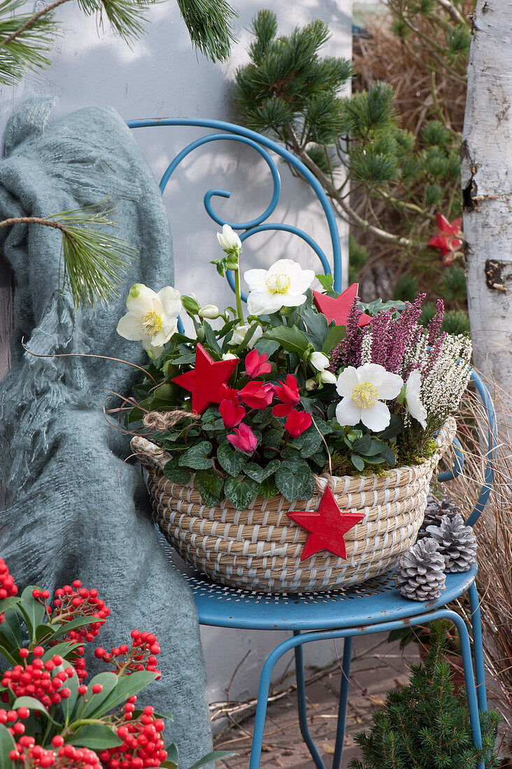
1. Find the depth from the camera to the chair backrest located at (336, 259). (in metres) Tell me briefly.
1.76 meters.
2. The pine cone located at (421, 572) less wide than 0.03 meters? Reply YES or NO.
NO.
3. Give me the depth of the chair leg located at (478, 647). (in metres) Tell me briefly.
Maybe 1.42 meters.
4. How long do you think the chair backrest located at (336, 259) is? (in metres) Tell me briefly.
0.75 meters end to end.
